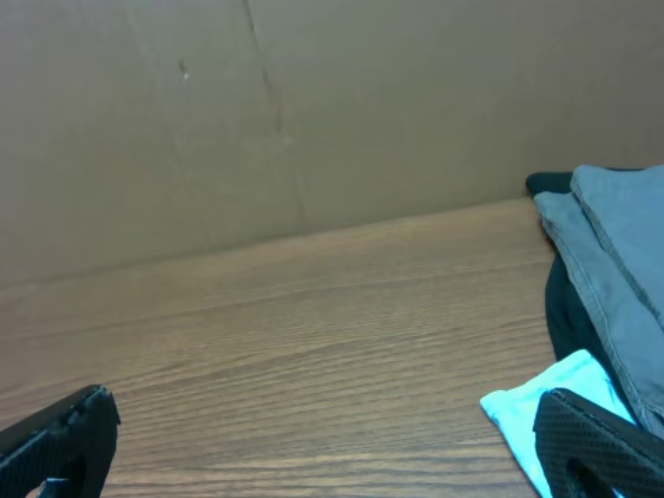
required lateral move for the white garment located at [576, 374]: Right
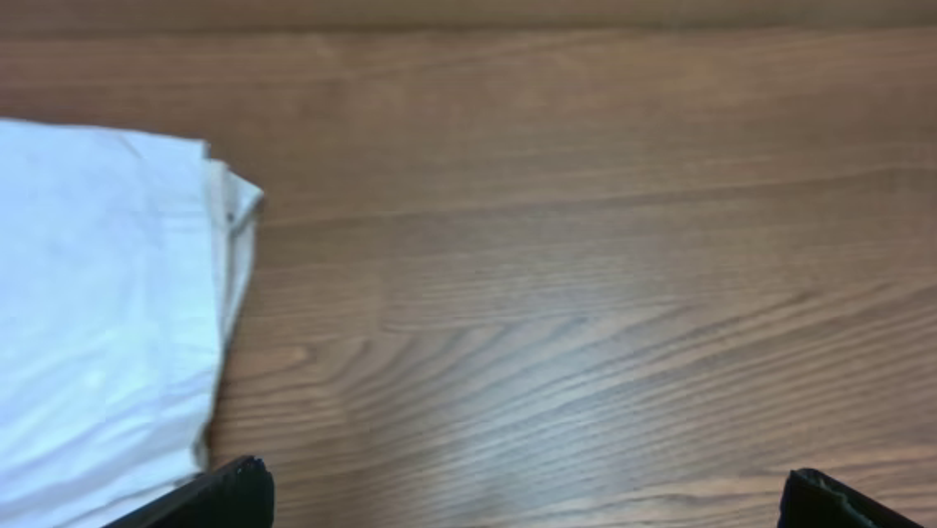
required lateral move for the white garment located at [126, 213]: Left
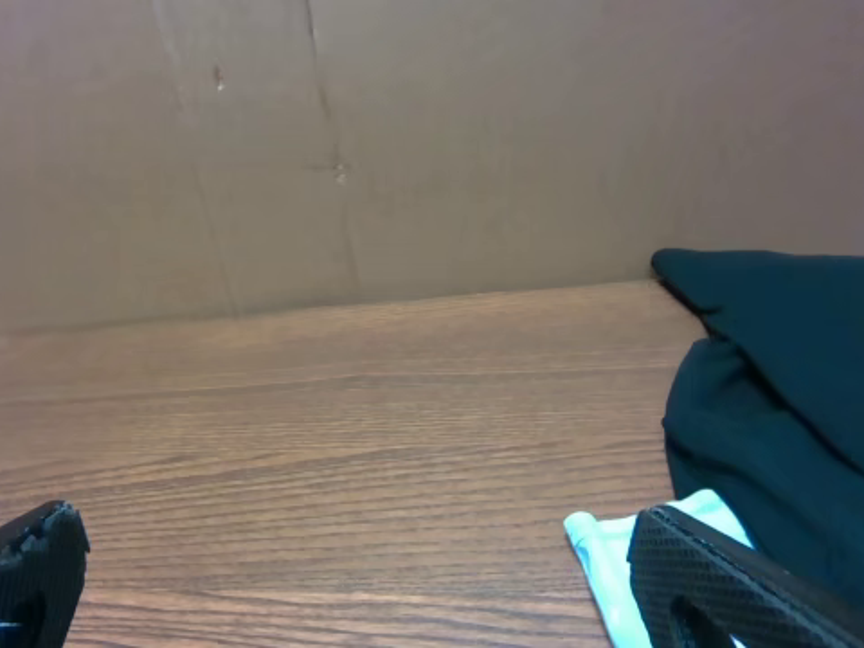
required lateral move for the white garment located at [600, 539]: Right
